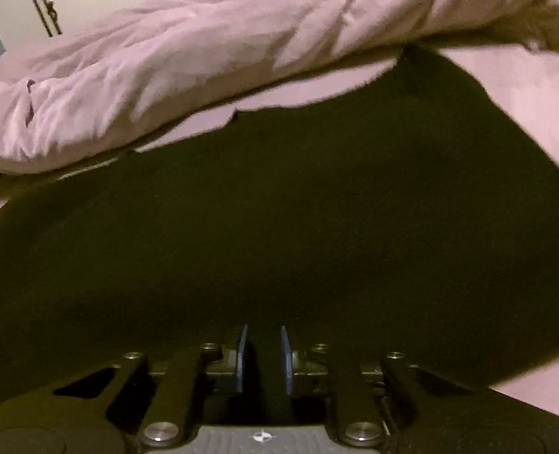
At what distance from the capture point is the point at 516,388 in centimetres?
12.6

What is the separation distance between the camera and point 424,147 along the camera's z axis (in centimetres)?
20.9

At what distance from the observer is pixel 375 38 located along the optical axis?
0.416m

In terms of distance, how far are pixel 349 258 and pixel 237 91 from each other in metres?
0.353

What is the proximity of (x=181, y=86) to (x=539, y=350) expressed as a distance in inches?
17.86

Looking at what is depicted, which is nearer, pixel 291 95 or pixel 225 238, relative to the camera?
pixel 225 238

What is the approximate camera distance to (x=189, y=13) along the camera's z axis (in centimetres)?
74.8

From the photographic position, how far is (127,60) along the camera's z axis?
40.7cm

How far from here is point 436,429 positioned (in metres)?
0.052

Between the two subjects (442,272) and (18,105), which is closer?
(442,272)

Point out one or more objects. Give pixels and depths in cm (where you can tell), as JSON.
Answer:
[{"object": "black knitted garment", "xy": [281, 225]}, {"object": "rolled pale lilac duvet", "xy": [235, 56], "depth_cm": 39.8}, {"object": "pink bed sheet", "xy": [555, 124]}]

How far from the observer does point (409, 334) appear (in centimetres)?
13.1

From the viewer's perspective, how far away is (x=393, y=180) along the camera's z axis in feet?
0.649

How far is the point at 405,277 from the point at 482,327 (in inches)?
1.70

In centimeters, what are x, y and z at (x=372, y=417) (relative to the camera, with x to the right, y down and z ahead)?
(1.9, 3.7, 5.8)

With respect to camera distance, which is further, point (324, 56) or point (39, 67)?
point (39, 67)

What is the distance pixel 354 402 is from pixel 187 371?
0.138ft

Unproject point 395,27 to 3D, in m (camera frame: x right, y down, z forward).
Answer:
(0.170, -0.289, 0.409)
